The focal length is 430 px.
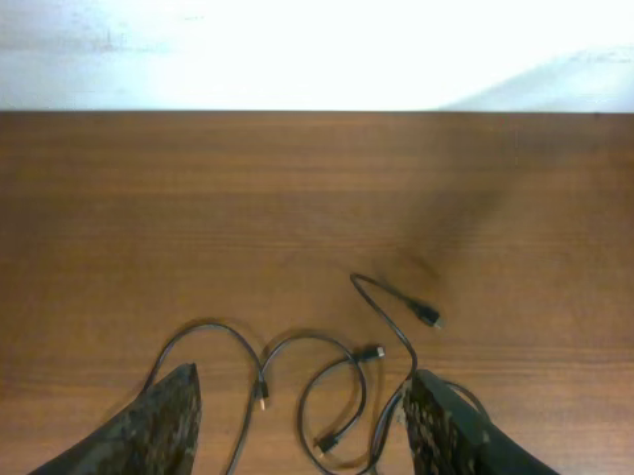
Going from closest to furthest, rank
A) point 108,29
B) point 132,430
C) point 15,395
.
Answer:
point 132,430 → point 15,395 → point 108,29

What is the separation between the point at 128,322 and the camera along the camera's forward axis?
550mm

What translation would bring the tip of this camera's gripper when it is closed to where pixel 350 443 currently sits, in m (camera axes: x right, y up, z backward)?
(0.042, -0.213, -0.415)

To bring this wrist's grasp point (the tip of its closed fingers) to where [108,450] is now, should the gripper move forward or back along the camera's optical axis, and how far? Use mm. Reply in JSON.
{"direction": "back", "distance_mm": 38}

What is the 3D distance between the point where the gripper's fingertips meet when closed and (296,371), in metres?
0.465

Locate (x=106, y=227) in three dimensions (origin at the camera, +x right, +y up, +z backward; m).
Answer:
(-0.298, 0.014, -0.601)

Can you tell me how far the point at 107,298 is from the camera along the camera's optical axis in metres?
0.561

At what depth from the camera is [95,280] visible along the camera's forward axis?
0.570 metres

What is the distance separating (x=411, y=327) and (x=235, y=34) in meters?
0.452

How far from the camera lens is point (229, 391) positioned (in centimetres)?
52.5

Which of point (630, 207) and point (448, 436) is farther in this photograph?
point (630, 207)

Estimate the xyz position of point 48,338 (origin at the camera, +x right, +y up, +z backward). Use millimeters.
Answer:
(-341, -128, -536)

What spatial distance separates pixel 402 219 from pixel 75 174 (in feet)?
1.606

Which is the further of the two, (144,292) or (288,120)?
(288,120)

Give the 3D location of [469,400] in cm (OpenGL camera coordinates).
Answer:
(19.2, -20.5, -53.8)

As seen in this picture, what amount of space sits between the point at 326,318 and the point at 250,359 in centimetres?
11.2

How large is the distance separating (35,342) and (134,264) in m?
0.151

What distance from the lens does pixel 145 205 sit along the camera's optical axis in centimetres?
62.0

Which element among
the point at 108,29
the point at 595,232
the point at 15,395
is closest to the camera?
the point at 15,395

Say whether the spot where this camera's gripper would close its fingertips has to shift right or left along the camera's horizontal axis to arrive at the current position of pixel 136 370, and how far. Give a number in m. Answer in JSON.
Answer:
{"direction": "left", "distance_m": 0.222}

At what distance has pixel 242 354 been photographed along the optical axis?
1.785 ft

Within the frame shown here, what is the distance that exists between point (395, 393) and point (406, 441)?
0.055 metres

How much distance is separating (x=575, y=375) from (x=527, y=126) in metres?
0.402

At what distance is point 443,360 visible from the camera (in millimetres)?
556

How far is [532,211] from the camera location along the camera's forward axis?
0.654 meters

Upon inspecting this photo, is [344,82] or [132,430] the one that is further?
[344,82]

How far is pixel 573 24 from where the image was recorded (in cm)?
56.9
